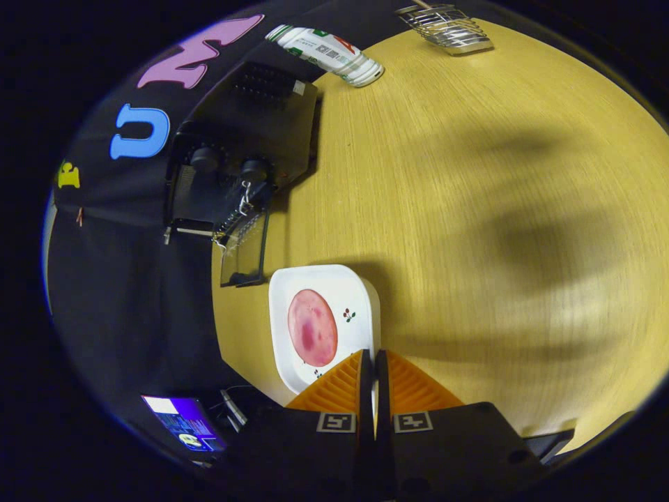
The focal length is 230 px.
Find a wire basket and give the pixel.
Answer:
[445, 28]

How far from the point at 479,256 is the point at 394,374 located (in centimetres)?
10.6

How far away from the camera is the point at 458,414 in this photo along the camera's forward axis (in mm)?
51

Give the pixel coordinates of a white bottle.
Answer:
(327, 52)

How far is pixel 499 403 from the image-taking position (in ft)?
0.325

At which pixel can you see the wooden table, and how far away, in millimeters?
(483, 209), 134 millimeters

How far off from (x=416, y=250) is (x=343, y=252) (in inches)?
3.43

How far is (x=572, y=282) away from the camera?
8.1cm

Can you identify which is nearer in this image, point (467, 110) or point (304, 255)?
point (467, 110)

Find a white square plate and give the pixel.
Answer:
[352, 279]

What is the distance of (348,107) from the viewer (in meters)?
0.271

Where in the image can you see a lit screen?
(185, 422)

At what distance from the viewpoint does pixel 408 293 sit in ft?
0.581

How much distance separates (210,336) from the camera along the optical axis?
827 mm

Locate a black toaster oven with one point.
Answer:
(239, 139)

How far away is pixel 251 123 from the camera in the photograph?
0.733 feet

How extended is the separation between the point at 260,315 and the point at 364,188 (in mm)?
329

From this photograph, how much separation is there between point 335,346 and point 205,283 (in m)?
0.887

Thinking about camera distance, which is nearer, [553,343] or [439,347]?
[553,343]

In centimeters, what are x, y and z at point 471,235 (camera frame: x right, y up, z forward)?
(9.6, 1.4, 14.1)

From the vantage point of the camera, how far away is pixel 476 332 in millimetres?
129

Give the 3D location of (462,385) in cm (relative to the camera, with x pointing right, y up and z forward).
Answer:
(9.4, -12.2, 12.7)

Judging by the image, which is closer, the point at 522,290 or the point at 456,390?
the point at 522,290
